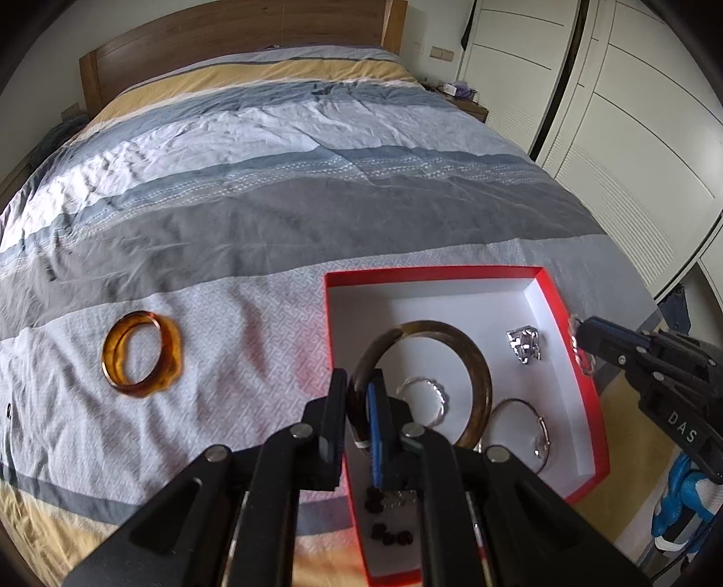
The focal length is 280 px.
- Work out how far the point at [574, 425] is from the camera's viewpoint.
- Somewhere near 17.3 centimeters.
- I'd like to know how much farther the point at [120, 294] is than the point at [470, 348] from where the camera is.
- 6.7 centimeters, approximately.
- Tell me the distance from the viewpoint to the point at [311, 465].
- Estimated at 7.0 centimeters.
